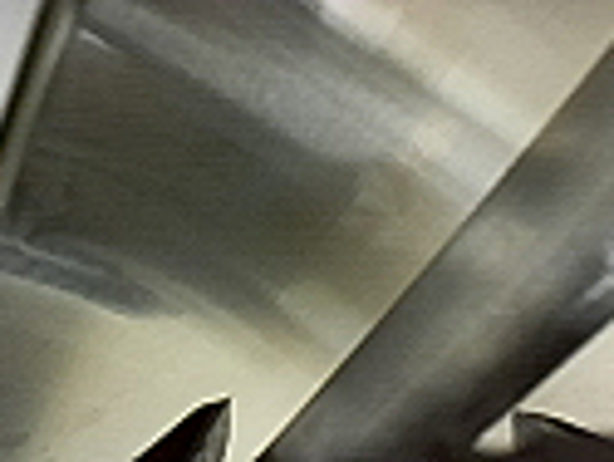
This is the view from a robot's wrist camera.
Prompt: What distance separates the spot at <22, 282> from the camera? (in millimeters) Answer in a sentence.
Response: The range from the camera to the spot at <22, 282> is 179 millimeters.

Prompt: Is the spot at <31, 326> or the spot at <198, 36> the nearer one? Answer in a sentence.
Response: Between the spot at <31, 326> and the spot at <198, 36>, the one more in the foreground is the spot at <198, 36>.

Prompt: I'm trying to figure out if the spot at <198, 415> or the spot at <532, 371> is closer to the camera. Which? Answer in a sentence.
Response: Checking the spot at <198, 415> against the spot at <532, 371>, the one with less depth is the spot at <198, 415>.

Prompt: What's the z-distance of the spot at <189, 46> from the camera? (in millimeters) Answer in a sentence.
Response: The range from the camera to the spot at <189, 46> is 139 millimeters.

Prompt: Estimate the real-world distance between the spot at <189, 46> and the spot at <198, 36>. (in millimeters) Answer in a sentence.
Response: The Euclidean distance from the spot at <189, 46> to the spot at <198, 36> measures 4 millimeters.

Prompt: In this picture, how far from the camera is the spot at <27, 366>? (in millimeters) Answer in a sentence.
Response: From where the picture was taken, the spot at <27, 366> is about 216 millimeters away.

